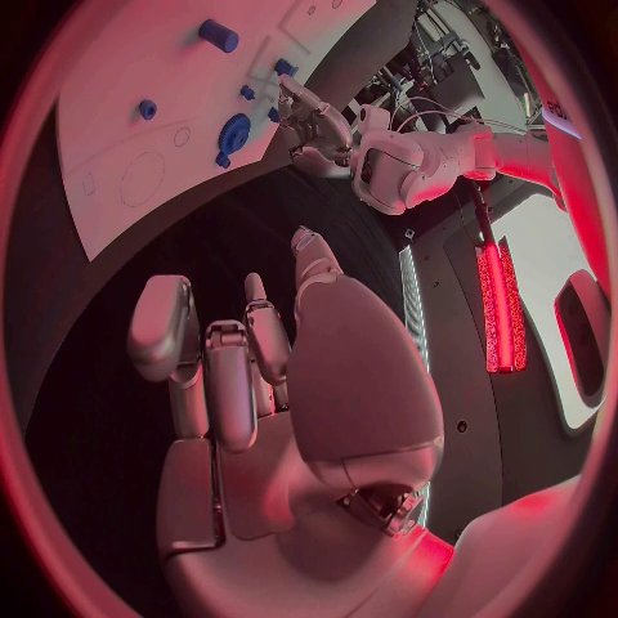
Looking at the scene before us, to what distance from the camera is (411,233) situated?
2453 millimetres

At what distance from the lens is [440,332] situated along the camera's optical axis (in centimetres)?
133.7

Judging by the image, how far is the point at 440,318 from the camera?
1412 mm

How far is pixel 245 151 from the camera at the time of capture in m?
0.285

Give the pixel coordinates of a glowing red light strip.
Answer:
[500,305]

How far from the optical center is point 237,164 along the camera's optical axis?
30.0 centimetres

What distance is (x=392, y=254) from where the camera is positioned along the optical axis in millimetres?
2411

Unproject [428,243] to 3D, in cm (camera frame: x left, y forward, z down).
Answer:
(-186.8, 216.9, -79.0)

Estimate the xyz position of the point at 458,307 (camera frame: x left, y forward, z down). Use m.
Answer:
(-1.487, 1.282, -0.016)

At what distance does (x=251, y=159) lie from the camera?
33.1 centimetres

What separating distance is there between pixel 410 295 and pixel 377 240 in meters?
0.727

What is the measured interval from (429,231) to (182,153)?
3.190 m

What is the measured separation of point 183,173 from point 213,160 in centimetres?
6.0

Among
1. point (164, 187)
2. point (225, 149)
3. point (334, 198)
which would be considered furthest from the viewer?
point (334, 198)

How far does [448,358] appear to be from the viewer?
3.769 ft

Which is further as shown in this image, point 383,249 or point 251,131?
point 383,249

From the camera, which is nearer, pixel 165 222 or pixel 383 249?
pixel 165 222

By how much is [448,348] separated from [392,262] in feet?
4.471
